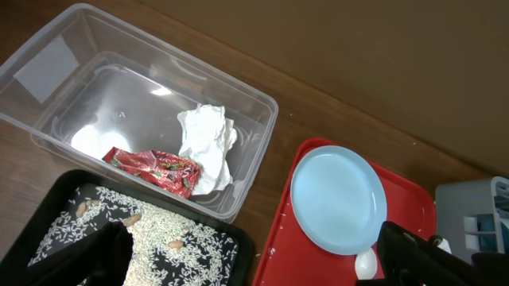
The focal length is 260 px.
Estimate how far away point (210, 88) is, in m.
0.416
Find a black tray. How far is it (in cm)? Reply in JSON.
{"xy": [241, 241], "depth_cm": 38.8}
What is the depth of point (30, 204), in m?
0.343
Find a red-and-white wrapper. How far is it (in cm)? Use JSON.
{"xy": [155, 168], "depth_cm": 37.8}
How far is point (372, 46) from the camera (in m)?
0.417
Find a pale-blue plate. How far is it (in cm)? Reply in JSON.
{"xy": [338, 199], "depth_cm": 46.0}
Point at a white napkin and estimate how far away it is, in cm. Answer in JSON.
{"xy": [206, 143], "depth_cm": 39.0}
